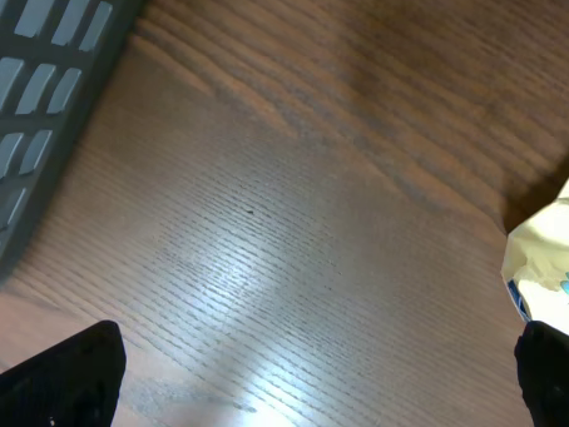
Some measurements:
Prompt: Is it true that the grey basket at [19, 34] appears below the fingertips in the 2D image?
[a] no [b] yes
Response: a

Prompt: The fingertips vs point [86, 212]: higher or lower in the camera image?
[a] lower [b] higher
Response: a

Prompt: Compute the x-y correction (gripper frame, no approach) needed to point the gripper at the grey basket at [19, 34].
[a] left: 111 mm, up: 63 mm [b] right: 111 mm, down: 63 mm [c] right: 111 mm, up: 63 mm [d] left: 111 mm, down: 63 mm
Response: a

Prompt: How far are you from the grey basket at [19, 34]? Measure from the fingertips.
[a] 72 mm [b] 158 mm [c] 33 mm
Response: b

